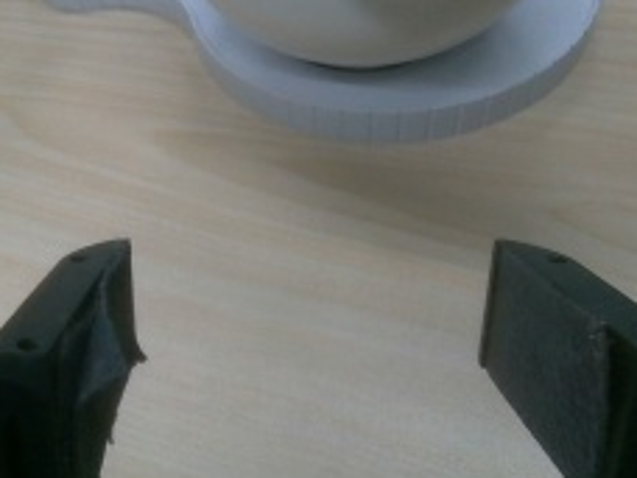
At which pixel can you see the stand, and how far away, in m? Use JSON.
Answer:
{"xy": [403, 102], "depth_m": 0.219}

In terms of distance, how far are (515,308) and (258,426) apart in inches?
3.83

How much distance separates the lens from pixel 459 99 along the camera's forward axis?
0.219 m

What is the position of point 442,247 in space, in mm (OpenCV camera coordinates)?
(39, 3, 200)

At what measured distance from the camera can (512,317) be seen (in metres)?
0.097

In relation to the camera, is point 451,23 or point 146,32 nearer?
point 451,23

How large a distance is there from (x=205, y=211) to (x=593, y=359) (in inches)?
6.11

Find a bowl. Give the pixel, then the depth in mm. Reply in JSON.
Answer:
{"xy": [347, 20], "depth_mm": 178}

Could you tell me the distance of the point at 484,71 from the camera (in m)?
0.225

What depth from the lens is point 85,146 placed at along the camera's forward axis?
0.232 metres

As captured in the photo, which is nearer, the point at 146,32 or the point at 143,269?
the point at 143,269

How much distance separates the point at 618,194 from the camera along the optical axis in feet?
0.685

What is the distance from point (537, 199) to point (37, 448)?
180mm

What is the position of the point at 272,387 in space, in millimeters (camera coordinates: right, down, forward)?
(-14, 43, 177)

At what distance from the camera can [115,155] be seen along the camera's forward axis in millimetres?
229

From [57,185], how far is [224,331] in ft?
0.303

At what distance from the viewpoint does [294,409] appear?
0.173 metres

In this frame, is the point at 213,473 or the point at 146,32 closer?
the point at 213,473

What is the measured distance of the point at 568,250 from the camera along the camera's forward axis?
0.650 ft
